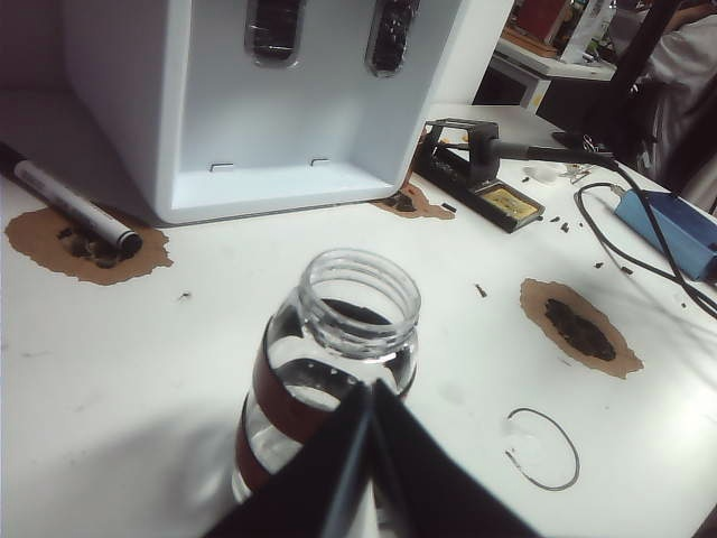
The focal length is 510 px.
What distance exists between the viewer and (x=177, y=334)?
334mm

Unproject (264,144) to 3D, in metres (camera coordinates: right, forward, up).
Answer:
(-0.093, 0.461, 0.115)

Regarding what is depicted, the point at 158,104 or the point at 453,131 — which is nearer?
the point at 158,104

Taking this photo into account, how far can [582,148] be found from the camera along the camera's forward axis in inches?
35.50

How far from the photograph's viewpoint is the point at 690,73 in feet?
5.102

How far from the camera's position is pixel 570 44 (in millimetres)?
1744

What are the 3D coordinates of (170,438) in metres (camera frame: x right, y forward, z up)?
(-0.108, 0.280, -0.092)

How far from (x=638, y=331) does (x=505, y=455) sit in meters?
0.251

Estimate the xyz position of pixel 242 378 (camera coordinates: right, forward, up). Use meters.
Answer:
(-0.080, 0.323, -0.068)

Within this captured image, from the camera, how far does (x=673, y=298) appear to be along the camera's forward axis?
579mm

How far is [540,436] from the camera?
361 mm

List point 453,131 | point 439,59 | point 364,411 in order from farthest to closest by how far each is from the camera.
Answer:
point 453,131 → point 439,59 → point 364,411

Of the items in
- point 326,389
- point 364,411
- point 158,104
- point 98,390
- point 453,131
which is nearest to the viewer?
point 364,411

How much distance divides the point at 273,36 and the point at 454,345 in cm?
27.3

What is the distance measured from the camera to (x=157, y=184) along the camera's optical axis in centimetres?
39.7

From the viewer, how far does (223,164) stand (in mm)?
449

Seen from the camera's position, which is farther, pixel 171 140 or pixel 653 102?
pixel 653 102

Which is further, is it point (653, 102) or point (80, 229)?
point (653, 102)

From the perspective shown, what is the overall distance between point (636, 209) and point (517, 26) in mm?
1393

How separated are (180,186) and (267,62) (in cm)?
12.4

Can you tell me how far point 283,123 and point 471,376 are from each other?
0.889ft

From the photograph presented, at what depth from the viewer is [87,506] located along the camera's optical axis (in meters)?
0.242

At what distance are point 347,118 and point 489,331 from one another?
24.6cm
